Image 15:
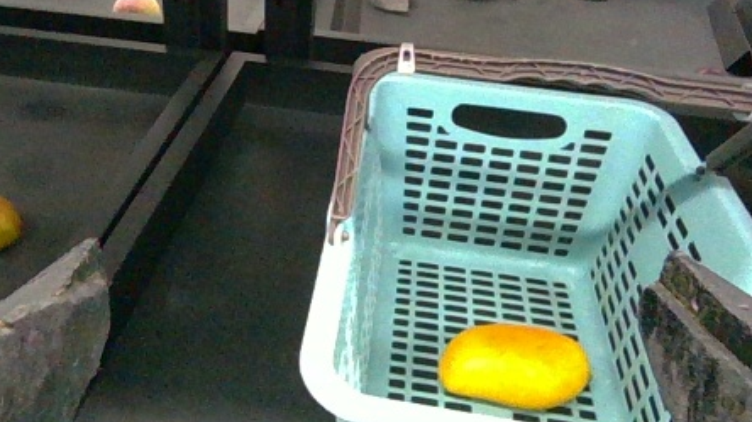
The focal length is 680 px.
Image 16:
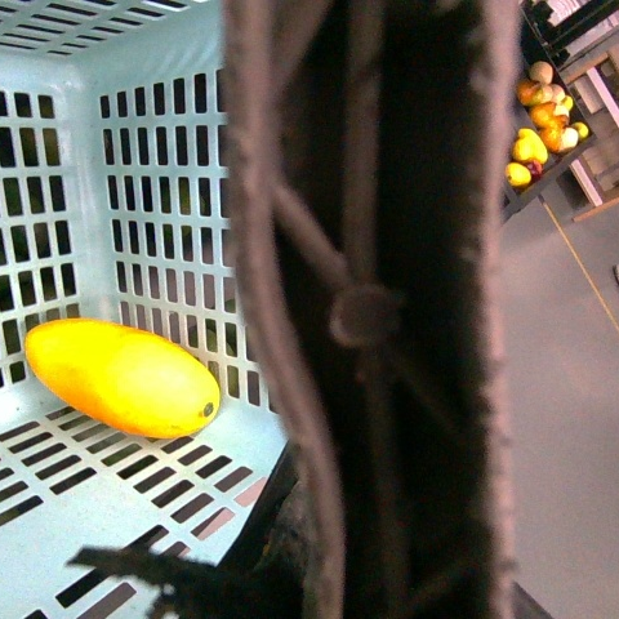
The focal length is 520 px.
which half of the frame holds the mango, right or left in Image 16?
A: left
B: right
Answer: A
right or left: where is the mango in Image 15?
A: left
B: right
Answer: B
